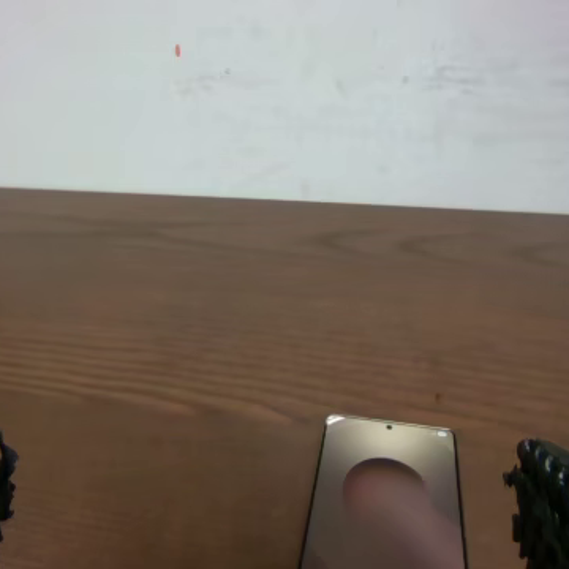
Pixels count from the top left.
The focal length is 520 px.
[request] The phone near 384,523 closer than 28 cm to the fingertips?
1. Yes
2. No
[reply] 1
